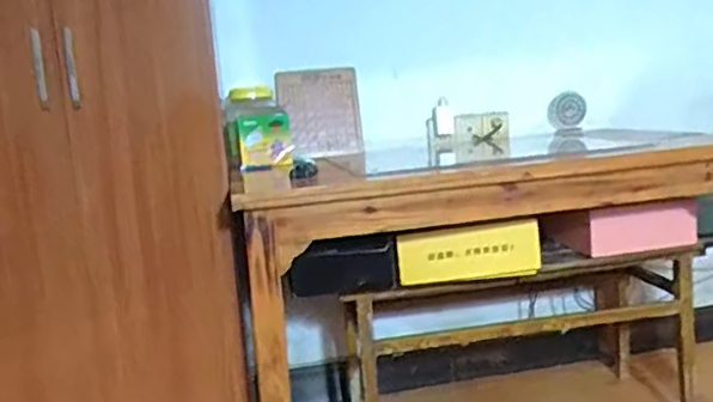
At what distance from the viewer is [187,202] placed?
4.334 ft

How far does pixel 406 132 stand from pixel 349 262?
54.5 centimetres

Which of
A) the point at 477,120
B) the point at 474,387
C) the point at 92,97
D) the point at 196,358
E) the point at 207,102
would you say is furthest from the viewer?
the point at 474,387

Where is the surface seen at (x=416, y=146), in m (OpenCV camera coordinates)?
(0.164, -0.147, 1.812)

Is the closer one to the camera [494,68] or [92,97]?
[92,97]

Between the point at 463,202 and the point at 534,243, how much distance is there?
0.817 feet

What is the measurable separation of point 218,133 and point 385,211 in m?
0.345

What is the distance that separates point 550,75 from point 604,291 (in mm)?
677

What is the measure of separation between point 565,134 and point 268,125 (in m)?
0.857

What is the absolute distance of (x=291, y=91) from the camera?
1645 mm

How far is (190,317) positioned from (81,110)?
543 mm

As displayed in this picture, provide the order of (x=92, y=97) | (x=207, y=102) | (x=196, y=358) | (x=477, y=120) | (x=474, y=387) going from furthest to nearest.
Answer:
1. (x=474, y=387)
2. (x=477, y=120)
3. (x=196, y=358)
4. (x=207, y=102)
5. (x=92, y=97)

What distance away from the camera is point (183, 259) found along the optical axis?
55.08 inches

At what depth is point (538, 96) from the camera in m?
1.973

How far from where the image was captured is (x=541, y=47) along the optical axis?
1929 millimetres

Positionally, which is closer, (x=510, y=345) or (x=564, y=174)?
(x=564, y=174)

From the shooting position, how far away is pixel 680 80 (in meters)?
2.037

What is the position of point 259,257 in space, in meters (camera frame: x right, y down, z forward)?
(-0.175, 0.102, 1.204)

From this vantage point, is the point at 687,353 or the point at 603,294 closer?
the point at 687,353

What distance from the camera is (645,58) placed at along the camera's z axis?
2.007 meters

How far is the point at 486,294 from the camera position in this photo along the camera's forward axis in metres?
1.910

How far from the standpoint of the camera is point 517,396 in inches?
78.90

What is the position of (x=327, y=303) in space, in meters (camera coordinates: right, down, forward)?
(-0.079, 0.276, 1.807)
